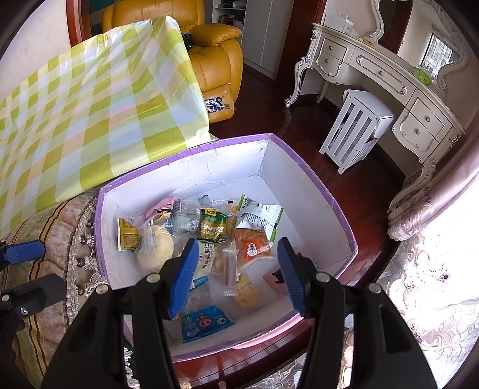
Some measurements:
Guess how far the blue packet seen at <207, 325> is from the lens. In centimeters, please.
Depth: 20.5 centimeters.
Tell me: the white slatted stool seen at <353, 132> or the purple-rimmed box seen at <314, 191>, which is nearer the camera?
Should be the purple-rimmed box.
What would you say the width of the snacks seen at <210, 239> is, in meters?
Just about 0.040 meters.
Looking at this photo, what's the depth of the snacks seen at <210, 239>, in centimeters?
27.6 centimeters from the camera.
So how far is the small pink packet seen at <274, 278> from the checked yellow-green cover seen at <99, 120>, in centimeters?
About 43.1 centimeters, straight-line.
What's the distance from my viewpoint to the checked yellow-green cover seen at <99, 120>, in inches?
10.1 inches, roughly.
